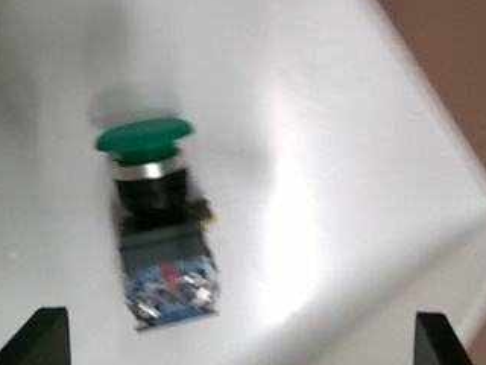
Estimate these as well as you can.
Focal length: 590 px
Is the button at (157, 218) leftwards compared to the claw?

Yes

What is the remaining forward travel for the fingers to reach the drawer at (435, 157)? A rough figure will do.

12 cm

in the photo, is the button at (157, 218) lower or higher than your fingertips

Higher

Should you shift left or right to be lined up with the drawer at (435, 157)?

Right

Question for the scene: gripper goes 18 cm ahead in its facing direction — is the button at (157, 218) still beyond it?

No

